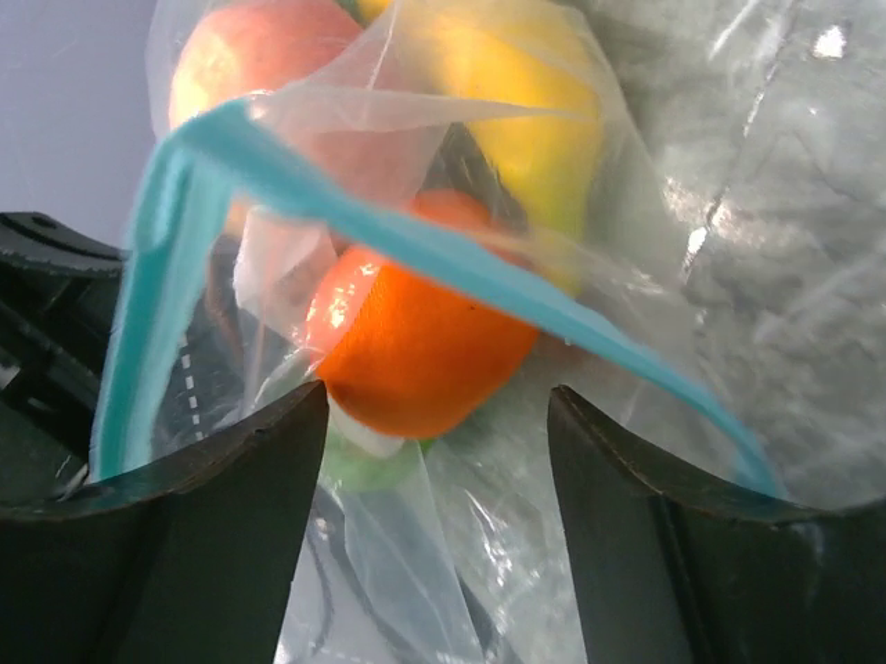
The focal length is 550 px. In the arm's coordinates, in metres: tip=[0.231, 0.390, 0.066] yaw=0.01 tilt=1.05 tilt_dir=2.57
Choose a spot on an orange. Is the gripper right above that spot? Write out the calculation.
Orange: pixel (413, 353)
Where the gripper would land: (434, 396)
Gap right in the image ≈ 0.002 m
Gap up in the image ≈ 0.015 m
Image right, in the arm's axes = (cos(yaw), sin(yaw)) = (cos(0.01), sin(0.01)) = (1.000, 0.010)
Image up, in the arm's axes = (-sin(yaw), cos(yaw)) = (-0.010, 1.000)
Move = gap right × image right + gap up × image up = 0.002 × (1.000, 0.010) + 0.015 × (-0.010, 1.000) = (0.002, 0.015) m
Target = tip + move = (0.231, 0.390) + (0.002, 0.015) = (0.233, 0.405) m
Length of the move = √(0.002² + 0.015²) = 0.015 m
Lined up (within 0.02 m)? 0.015 < 0.02, so yes
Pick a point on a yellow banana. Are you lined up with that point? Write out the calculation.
Yellow banana: pixel (515, 51)
Where the gripper would land: (434, 396)
Gap right in the image ≈ -0.006 m (as if seen from straight overhead; perspective puts the point's pixel right of the landing spot)
Gap up in the image ≈ 0.086 m
Image right, in the arm's axes = (cos(yaw), sin(yaw)) = (cos(0.01), sin(0.01)) = (1.000, 0.010)
Image up, in the arm's axes = (-sin(yaw), cos(yaw)) = (-0.010, 1.000)
Move = gap right × image right + gap up × image up = -0.006 × (1.000, 0.010) + 0.086 × (-0.010, 1.000) = (-0.007, 0.086) m
Target = tip + move = (0.231, 0.390) + (-0.007, 0.086) = (0.224, 0.476) m
Length of the move = √((-0.007)² + 0.086²) = 0.086 m
Lined up (within 0.02 m)? 0.086 ≥ 0.02, so no
